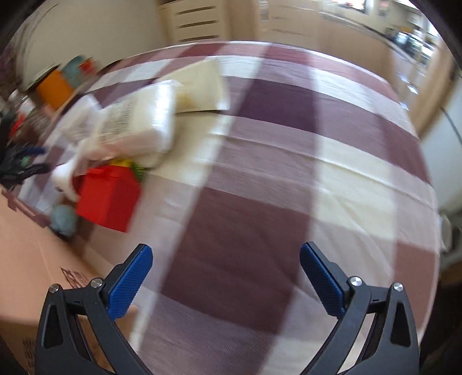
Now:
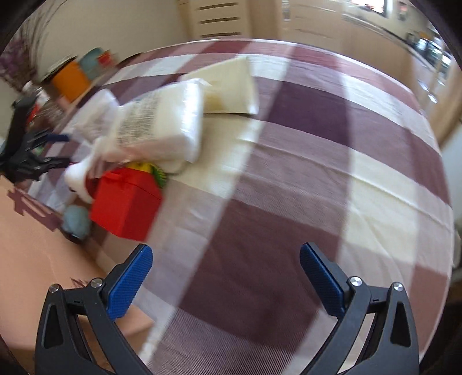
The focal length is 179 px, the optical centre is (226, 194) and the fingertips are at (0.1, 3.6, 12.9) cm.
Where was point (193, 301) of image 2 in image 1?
[173, 286]
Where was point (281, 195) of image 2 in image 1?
[251, 180]
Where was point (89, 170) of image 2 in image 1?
[74, 168]
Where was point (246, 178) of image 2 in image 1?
[217, 168]
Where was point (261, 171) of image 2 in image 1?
[231, 160]
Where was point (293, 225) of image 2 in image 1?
[263, 206]
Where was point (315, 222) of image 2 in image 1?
[284, 203]
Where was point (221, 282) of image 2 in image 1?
[198, 265]
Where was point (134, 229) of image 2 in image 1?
[115, 219]
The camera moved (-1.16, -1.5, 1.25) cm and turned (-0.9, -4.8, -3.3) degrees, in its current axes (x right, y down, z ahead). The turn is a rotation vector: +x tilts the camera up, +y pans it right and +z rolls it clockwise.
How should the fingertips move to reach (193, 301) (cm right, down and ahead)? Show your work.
Match in image 1: (173, 286)
Lens distortion: too large to triangulate
Depth ≈ 12.8 cm
Right of the camera ≈ -2.8 cm
Down from the camera ≈ 9.0 cm
Offset = (right, down, depth) - fingertips = (-2.8, 9.0, 12.8) - (0.1, 3.6, 12.9) = (-2.9, 5.4, -0.1) cm
Between the fingers? no
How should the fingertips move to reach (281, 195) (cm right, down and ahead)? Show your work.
Match in image 1: (251, 180)
Lens distortion: small
With the camera's turn undone = (251, 180) rotated by (0.9, 4.8, 3.3) degrees = (267, 179)
Parallax in y = 179 - 195 = -16 px
Pixels from centre = 179 - 194 = -15 px
Depth = (focal length * move down - pixels from centre * move ahead) / parallax = (179 * (-1.5) - (-15) * 1.25) / (-16) = (-268.5 - (-18.75)) / (-16) = -249.75 / (-16) = 15.6 cm
Right of the camera ≈ 5.0 cm
Down from the camera ≈ 0.1 cm
Offset = (right, down, depth) - fingertips = (5.0, 0.1, 15.6) - (0.1, 3.6, 12.9) = (4.9, -3.5, 2.7) cm
Between the fingers? no
